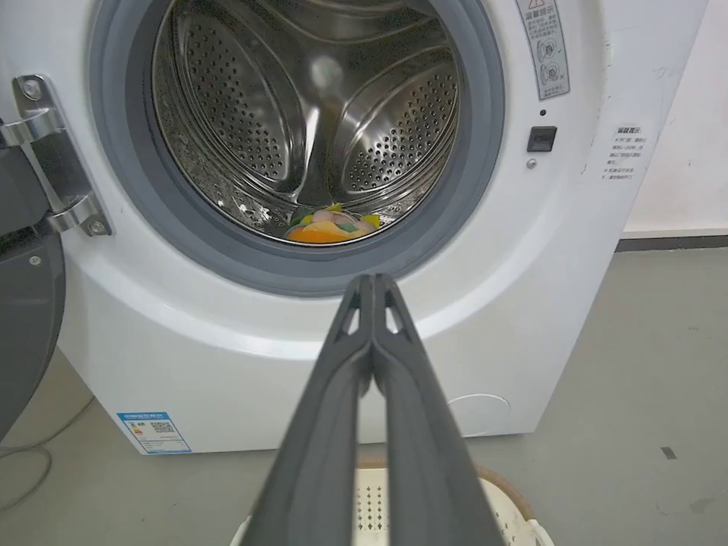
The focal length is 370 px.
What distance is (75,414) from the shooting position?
674 millimetres

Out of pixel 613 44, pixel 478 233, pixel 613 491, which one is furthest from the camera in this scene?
pixel 613 491

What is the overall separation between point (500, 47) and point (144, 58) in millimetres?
288

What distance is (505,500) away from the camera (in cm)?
40.0

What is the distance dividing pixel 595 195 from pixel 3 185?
0.478 meters

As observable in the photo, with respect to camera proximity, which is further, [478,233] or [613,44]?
[478,233]

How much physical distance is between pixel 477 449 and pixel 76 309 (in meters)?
0.568

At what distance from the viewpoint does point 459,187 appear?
1.115ft

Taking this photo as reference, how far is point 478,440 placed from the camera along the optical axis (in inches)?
23.37

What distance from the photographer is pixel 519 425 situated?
1.833ft

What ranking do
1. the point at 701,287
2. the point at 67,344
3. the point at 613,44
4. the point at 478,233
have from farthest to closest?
the point at 701,287 > the point at 67,344 > the point at 478,233 > the point at 613,44

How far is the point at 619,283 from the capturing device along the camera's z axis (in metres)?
0.881

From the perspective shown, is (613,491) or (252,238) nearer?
(252,238)

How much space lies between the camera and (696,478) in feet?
1.712

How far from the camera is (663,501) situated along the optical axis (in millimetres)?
503

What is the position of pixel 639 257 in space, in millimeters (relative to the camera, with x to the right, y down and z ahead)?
(749, -41, 963)

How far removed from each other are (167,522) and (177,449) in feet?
0.311

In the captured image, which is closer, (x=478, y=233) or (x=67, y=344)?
(x=478, y=233)

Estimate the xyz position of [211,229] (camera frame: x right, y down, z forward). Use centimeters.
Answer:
(-16.5, -4.7, 40.8)

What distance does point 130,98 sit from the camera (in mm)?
300

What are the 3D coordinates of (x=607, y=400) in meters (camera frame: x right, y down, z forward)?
(0.435, 0.229, 0.642)

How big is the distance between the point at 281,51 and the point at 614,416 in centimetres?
84.5

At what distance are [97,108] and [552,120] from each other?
373 millimetres
